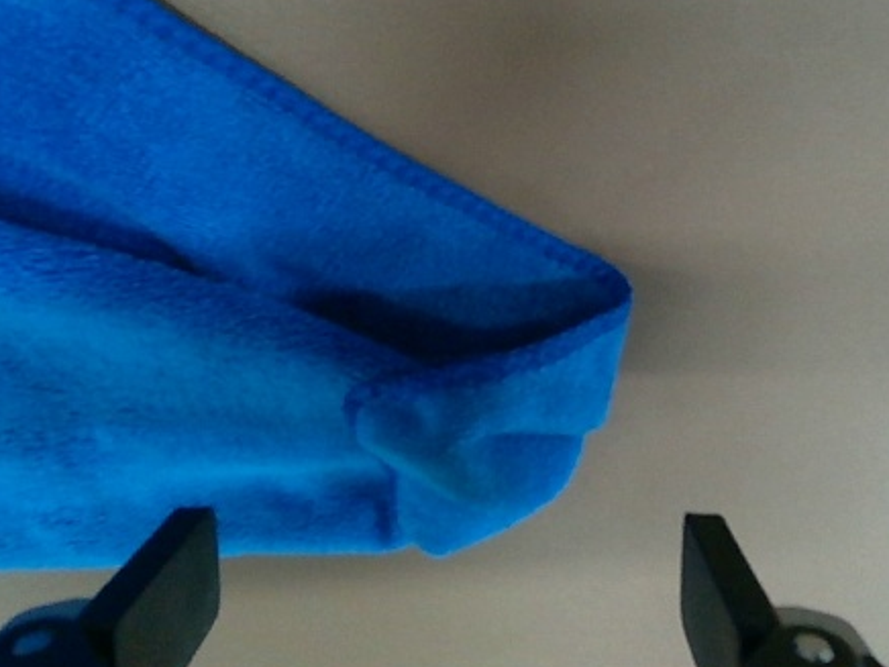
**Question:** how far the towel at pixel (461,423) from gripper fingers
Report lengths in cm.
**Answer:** 2.3 cm in a straight line.

